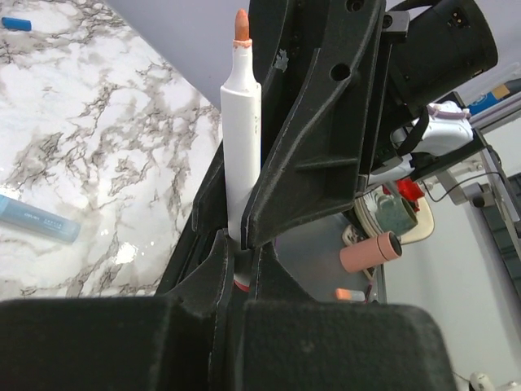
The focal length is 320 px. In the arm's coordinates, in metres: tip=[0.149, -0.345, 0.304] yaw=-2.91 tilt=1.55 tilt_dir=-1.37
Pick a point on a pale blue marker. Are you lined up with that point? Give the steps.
Pale blue marker: pixel (19, 213)
Where the gripper would land if lowered straight down: (249, 239)
Offset right in the picture ~ -0.082 m
Offset up in the picture ~ 0.112 m
Picture right, in the arm's axes = (cos(yaw), sin(yaw)) = (cos(-2.91), sin(-2.91)) = (-0.973, -0.230)
Picture up, in the arm's axes = (-sin(yaw), cos(yaw)) = (0.230, -0.973)
Move = offset right * picture right + offset up * picture up = -0.082 * (-0.973, -0.230) + 0.112 * (0.230, -0.973) = (0.106, -0.090) m
Target = tip + move = (0.149, -0.345) + (0.106, -0.090) = (0.255, -0.435) m
Distance to move = sqrt(0.106**2 + (-0.090)**2) = 0.139 m
Lined up (within 0.02 m)? 0.139 >= 0.02, so no
